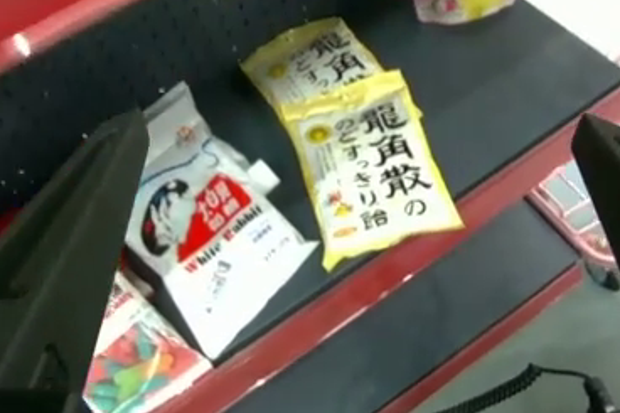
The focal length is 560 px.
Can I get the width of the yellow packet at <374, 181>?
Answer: Somewhere near 12.4 cm.
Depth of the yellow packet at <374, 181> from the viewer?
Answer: It's about 53.8 cm away.
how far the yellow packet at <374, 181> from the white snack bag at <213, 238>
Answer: 16.2 cm
